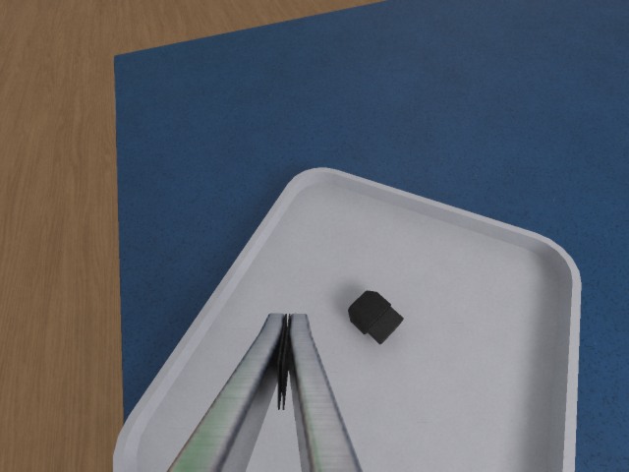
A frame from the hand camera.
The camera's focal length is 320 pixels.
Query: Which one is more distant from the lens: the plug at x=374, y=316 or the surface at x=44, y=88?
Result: surface at x=44, y=88
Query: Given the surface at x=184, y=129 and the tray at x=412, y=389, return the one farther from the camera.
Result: surface at x=184, y=129
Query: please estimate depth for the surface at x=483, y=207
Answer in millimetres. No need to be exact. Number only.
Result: 293
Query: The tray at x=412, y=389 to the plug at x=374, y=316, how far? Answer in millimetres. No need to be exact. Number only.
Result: 52
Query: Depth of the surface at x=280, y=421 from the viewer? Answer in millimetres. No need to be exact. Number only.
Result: 203
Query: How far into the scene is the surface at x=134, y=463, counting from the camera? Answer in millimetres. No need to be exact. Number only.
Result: 190
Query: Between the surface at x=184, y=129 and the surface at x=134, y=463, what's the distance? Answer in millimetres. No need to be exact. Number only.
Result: 314
